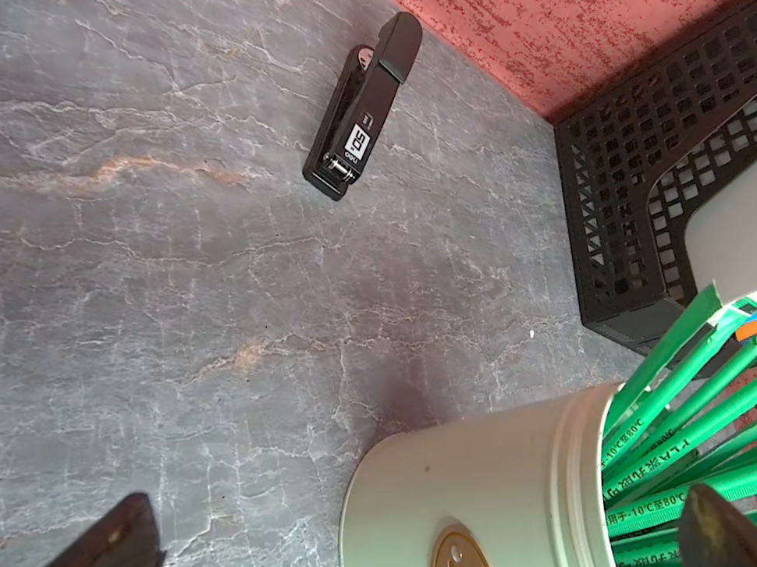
With 20 inches more along my pointing direction, would I still be short of the black stapler? Answer: No.
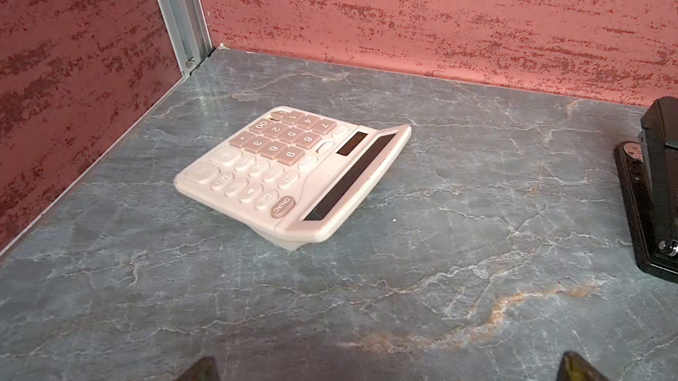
With 5 inches more along my pointing direction, would I still be short of the black stapler? Answer: Yes.
